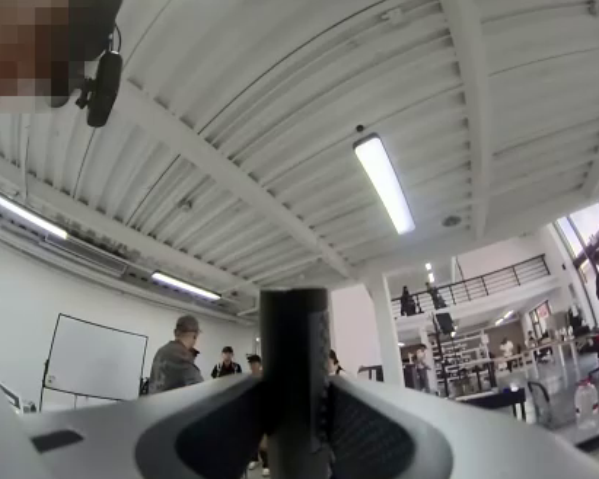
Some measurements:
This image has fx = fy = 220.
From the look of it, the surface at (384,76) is 1.22 m from the camera.
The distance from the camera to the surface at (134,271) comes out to 3.35 m.
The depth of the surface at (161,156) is 1.67 m.
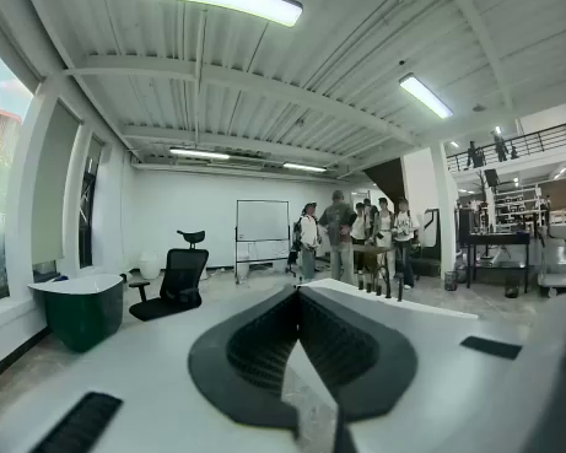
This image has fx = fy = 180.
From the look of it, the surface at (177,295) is 1.80 m from the camera.
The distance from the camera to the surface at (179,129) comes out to 2.85 m.
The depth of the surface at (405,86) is 1.33 m.
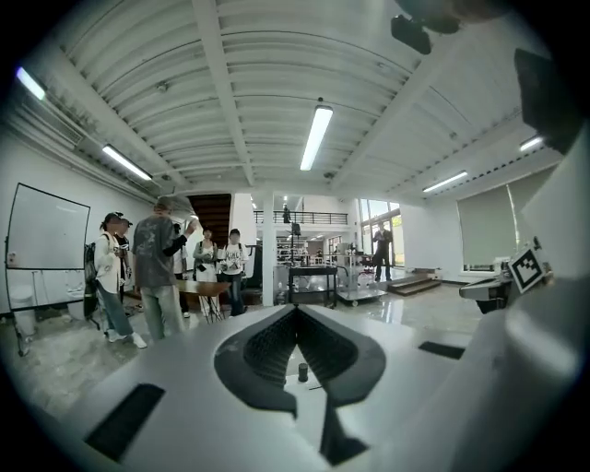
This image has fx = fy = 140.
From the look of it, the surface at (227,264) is 2.17 m from the camera.
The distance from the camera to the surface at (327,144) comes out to 2.01 m.
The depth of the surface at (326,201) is 5.36 m.
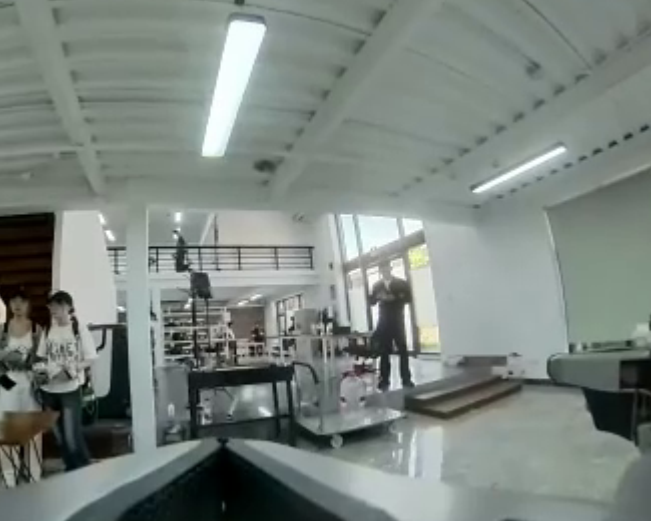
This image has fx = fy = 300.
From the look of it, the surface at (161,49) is 1.47 m from the camera.
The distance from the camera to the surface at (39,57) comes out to 0.97 m.
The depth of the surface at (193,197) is 3.06 m.
